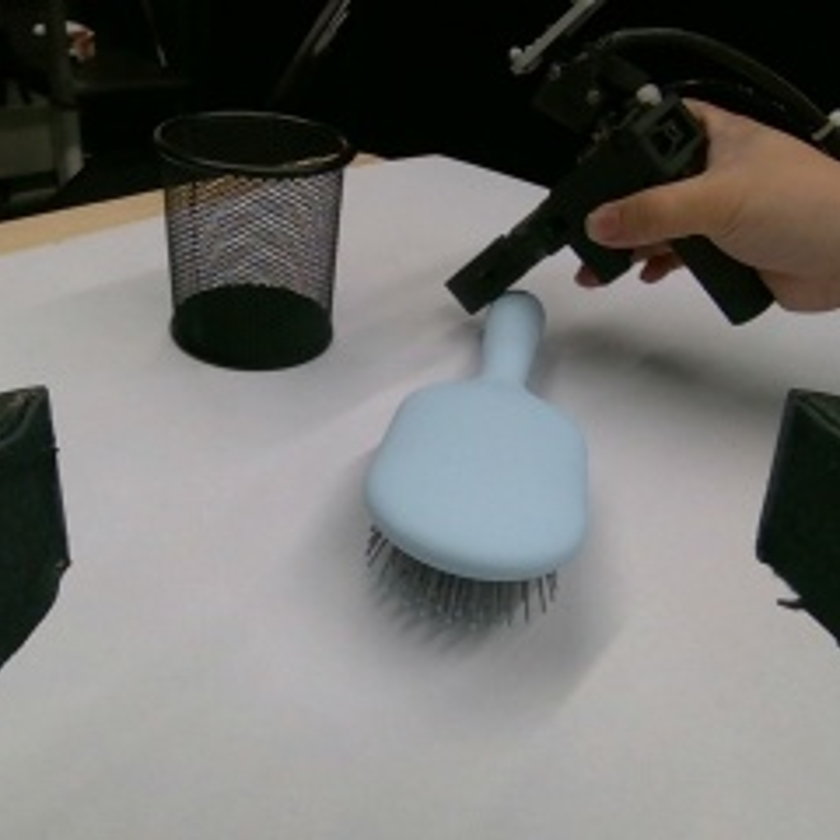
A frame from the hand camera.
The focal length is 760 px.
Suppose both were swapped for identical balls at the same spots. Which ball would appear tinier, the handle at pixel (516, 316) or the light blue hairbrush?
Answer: The handle.
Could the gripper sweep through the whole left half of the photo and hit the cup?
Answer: Yes.
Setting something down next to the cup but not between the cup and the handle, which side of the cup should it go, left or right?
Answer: Left.
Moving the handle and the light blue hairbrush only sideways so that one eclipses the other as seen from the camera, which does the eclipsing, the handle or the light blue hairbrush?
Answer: The light blue hairbrush.
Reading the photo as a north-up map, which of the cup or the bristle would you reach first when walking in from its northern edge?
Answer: The cup.
